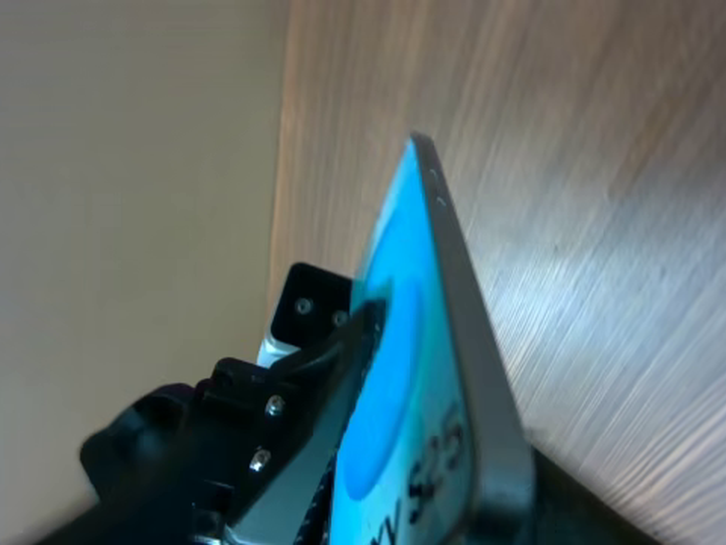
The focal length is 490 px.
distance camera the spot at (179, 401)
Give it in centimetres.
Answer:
Approximately 25.5 cm
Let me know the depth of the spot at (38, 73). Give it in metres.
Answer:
Approximately 0.388 m
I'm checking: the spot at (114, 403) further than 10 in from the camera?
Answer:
Yes
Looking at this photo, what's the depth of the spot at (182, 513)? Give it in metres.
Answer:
Approximately 0.075 m
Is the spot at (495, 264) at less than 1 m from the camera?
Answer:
Yes
